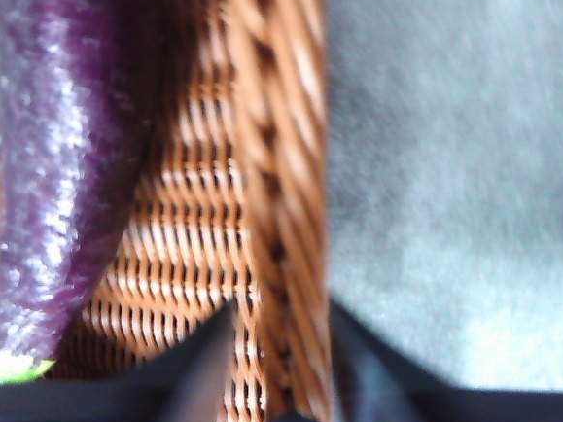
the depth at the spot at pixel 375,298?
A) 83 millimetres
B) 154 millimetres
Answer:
B
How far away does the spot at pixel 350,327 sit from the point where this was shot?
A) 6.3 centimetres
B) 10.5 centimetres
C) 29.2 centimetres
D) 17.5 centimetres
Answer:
B
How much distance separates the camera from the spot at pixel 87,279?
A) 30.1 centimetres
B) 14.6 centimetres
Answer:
B
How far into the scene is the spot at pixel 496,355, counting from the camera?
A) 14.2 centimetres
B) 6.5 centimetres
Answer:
A
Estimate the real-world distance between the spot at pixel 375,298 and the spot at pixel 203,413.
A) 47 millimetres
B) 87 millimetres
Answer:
B
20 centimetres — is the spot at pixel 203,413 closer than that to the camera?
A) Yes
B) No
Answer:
A
